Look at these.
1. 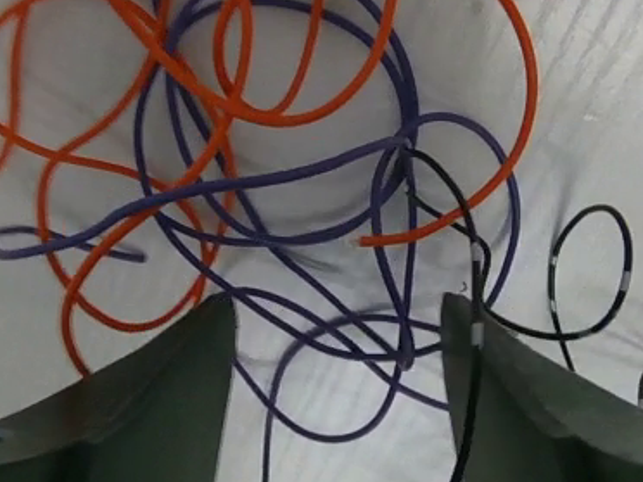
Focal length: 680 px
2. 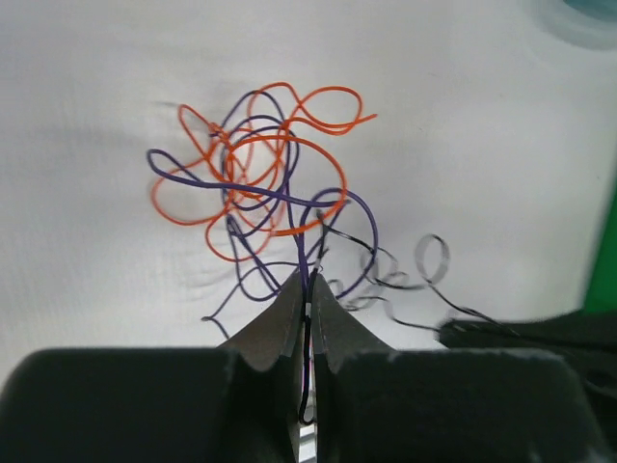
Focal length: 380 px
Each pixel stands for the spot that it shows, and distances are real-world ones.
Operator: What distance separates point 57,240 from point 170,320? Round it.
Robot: 9 cm
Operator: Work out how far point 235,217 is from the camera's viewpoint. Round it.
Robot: 26 cm
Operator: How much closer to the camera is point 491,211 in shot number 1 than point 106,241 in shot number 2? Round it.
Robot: 8 cm
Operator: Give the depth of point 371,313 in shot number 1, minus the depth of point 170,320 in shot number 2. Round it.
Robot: -10 cm
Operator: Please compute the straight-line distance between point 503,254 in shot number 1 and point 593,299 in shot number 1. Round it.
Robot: 3 cm
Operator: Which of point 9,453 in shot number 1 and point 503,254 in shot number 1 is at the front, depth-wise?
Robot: point 9,453 in shot number 1
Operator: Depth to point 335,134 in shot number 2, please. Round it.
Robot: 28 cm
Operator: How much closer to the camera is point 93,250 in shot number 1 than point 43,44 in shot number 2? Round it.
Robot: 4 cm
